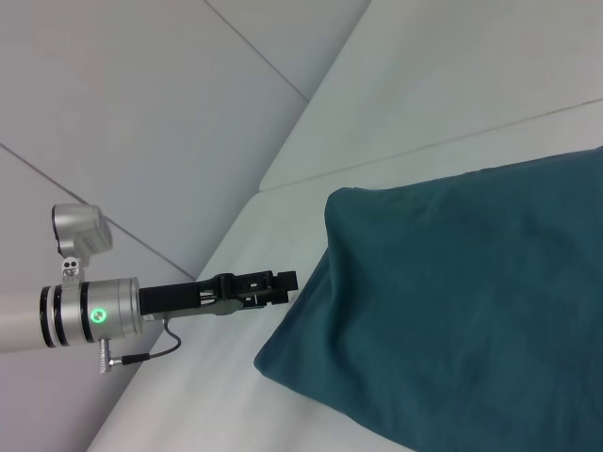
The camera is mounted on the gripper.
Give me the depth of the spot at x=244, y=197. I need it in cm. around 101.2 cm
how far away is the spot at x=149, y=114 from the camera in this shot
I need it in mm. around 922 mm
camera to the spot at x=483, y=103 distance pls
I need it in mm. around 570 mm
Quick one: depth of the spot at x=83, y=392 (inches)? around 34.1 in
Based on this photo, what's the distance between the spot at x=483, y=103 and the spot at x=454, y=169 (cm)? around 8.6 cm
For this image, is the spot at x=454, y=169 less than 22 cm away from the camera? no
